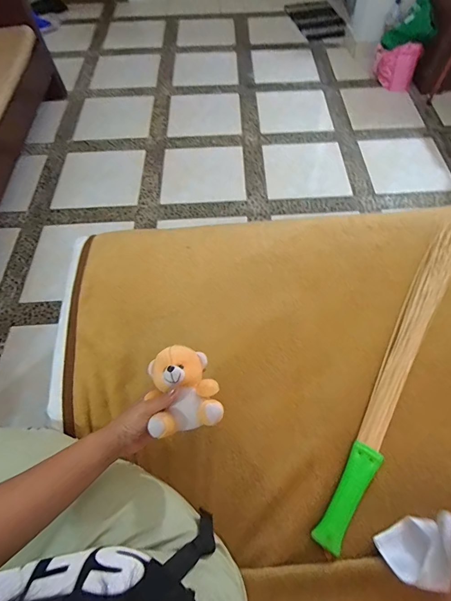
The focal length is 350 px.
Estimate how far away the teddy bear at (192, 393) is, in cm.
51.0
